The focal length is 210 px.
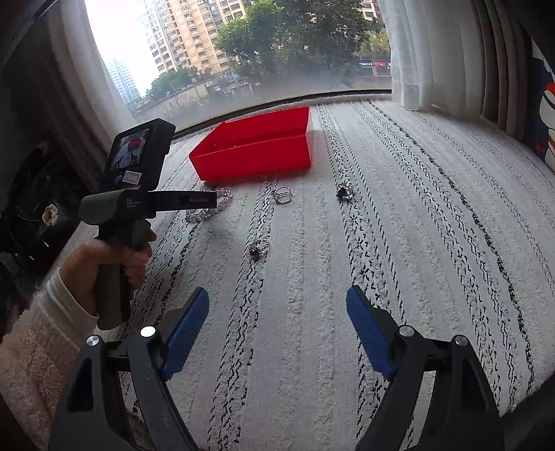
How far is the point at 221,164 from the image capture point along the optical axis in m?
0.333

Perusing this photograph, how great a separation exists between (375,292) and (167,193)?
0.677ft

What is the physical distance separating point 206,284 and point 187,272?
0.036 meters

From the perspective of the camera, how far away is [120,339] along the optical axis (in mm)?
178

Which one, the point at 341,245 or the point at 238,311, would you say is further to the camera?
the point at 341,245

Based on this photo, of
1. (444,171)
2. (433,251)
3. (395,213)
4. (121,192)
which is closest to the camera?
(121,192)

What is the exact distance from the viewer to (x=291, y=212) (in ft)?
0.829

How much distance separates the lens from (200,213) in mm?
296

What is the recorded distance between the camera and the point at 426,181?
0.232 metres

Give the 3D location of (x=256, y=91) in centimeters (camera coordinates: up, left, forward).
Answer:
(46.0, 6.5, 59.6)

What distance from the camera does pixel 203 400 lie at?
12.4 cm

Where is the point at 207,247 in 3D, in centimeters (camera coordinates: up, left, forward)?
(-1.9, 8.1, 24.7)

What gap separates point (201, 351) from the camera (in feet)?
0.514

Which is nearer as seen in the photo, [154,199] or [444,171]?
[154,199]

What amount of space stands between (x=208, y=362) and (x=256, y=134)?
45.0 centimetres

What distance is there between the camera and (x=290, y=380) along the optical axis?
0.128 meters

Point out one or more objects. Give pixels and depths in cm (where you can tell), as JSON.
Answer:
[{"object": "dark-stone ring", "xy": [345, 193]}, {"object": "silver open ring", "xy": [283, 195]}, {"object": "small ring", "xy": [258, 247]}, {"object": "red box", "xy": [257, 163], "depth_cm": 32.3}]

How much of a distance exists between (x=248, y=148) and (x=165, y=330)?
284 millimetres
